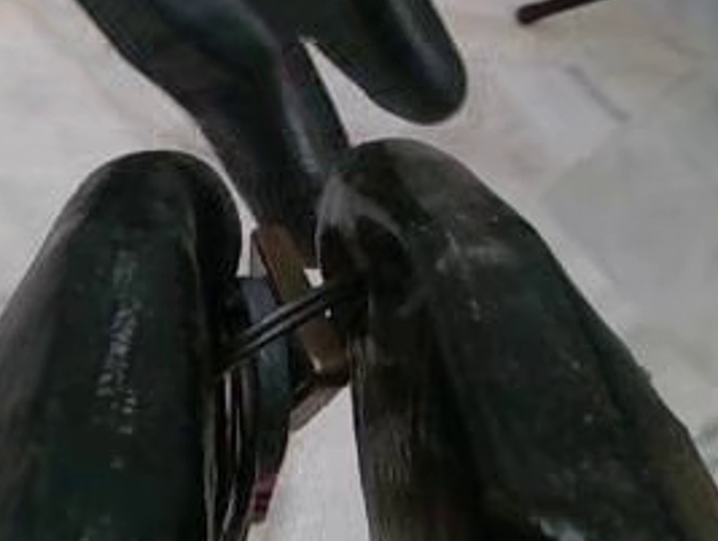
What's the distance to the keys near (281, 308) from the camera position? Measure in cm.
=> 8.9 cm
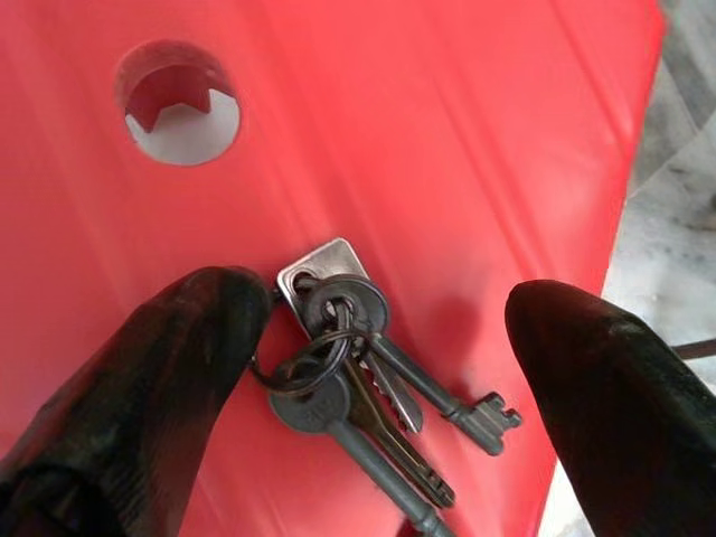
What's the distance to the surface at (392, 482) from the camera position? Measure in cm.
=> 9.8 cm
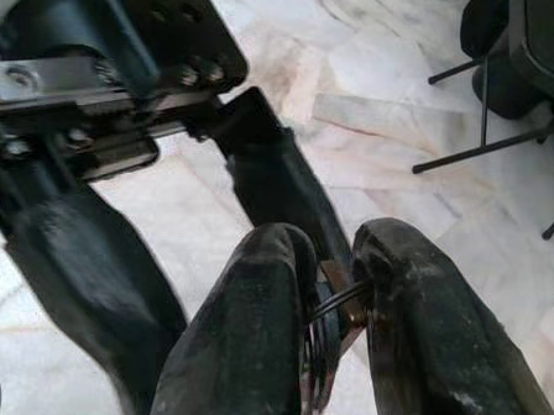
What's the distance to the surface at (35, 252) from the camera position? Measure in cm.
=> 11.0 cm
